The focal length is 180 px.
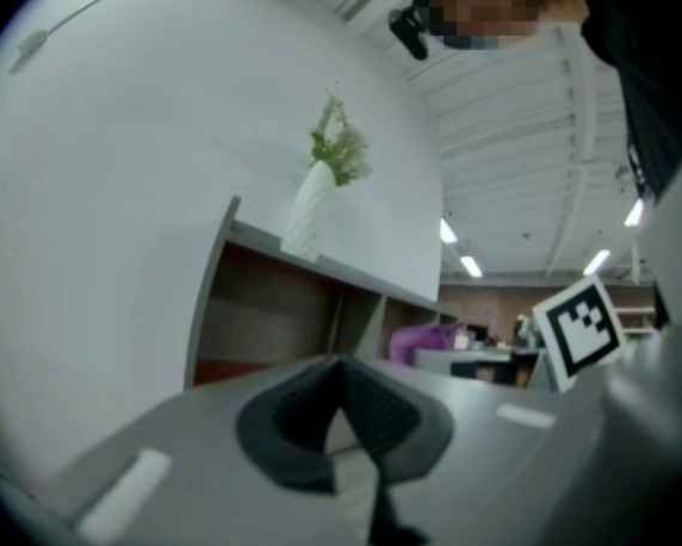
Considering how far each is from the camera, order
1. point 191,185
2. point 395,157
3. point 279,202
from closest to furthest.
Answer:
1. point 191,185
2. point 279,202
3. point 395,157

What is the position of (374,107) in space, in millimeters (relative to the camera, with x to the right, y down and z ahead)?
(149, -699, 589)

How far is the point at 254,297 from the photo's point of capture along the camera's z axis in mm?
330

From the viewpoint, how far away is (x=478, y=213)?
2279mm

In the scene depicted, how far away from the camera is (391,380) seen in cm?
7.5

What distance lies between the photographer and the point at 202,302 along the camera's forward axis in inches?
6.70

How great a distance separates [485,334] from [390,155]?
538.4cm

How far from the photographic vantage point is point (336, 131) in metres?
0.31

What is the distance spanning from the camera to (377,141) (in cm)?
58.2

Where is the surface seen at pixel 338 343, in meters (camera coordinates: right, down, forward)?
(-0.007, 0.172, 0.419)

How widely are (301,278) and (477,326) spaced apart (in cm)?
573.0

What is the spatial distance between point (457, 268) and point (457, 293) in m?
1.28

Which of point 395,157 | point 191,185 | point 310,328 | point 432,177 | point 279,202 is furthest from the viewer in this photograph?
point 432,177

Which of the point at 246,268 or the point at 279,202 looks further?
the point at 279,202

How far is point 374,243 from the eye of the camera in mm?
553

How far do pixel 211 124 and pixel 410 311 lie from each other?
774 millimetres

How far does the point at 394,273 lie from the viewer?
0.62m

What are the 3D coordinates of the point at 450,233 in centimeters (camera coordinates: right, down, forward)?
(150.1, -54.1, 222.7)

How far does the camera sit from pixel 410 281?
697 millimetres

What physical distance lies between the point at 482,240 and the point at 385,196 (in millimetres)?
3515

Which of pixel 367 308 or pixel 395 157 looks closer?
pixel 367 308

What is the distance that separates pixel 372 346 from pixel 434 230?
0.78m

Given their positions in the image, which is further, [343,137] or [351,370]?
[343,137]
